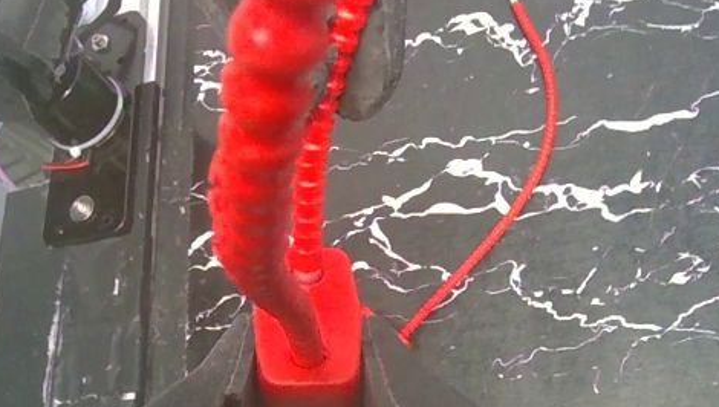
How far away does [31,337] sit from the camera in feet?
1.43

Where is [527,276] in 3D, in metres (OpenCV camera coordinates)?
(0.091, 0.040, 0.365)

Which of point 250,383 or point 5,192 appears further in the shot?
point 5,192

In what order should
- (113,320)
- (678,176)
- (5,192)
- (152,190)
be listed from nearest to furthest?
(678,176), (113,320), (152,190), (5,192)

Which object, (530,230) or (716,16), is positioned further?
(716,16)

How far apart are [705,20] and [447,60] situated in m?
0.15

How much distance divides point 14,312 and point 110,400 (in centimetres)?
10.7

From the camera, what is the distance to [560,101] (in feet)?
1.33

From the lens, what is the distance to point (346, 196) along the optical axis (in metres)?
0.42

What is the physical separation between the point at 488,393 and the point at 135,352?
224 mm

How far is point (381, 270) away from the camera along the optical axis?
1.279 feet

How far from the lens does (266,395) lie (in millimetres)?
112

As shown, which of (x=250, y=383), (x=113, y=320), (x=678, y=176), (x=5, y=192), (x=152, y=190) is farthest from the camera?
(x=5, y=192)

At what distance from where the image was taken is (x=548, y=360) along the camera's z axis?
1.127 ft

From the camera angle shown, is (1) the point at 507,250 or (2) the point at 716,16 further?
(2) the point at 716,16

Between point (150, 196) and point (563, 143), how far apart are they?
278 mm

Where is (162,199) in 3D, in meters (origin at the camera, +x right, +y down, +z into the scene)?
(-0.140, -0.002, 0.464)

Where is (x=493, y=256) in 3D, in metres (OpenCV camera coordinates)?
(0.074, 0.030, 0.375)

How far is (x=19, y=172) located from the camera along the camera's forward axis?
1.665 ft

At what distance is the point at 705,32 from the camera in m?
0.40

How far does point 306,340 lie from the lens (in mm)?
102

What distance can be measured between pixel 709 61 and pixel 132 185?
37.5 cm

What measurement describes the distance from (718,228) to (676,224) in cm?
1.9
